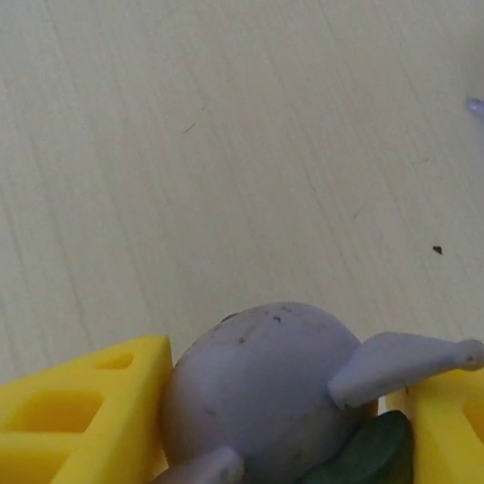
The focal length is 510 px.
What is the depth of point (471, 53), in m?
0.161
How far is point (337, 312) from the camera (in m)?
0.134
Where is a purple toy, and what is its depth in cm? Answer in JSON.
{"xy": [271, 394], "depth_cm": 7.3}
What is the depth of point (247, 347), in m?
0.079
